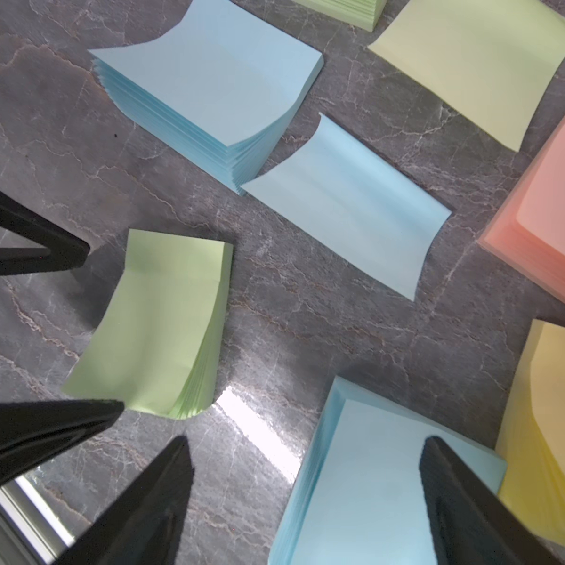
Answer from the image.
[INFO] the blue page seen at (x=334, y=189) ahead of fingertips along the approach axis: 0.094 metres
[INFO] TCP correction for the blue page seen at (x=334, y=189): 0.014 metres to the right, 0.053 metres up
[INFO] gap fingertips the green page seen at (x=137, y=366): 0.099 metres
